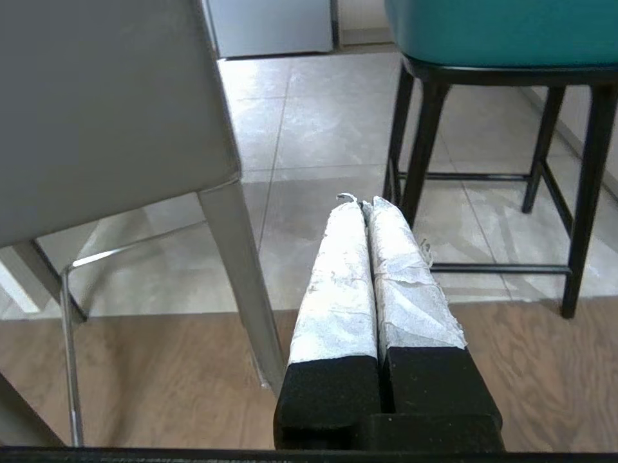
(1) Pixel x=558, y=408 and pixel x=577, y=106: which is further from the camera?
Solution: My answer is pixel x=577, y=106.
(2) How much distance separates the camera from pixel x=577, y=94? No need to be exact.
Solution: Estimated at 1.2 m.
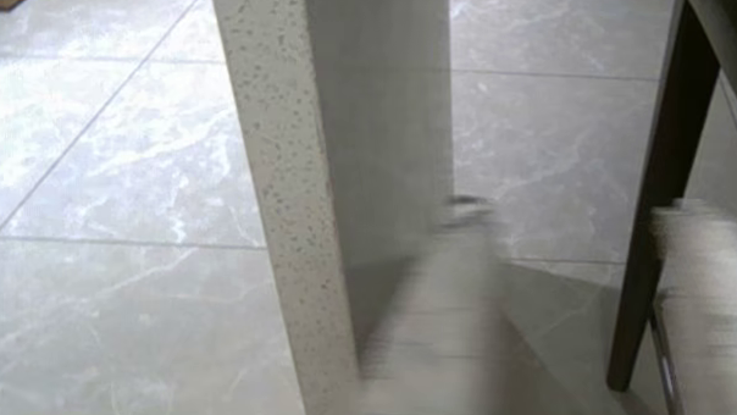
(3) Pixel x=117, y=94 and pixel x=568, y=238: which is further from the camera?
Solution: My answer is pixel x=117, y=94.
(4) How much distance separates the camera from pixel x=341, y=311? No need to be exact.
Solution: Estimated at 0.5 m.
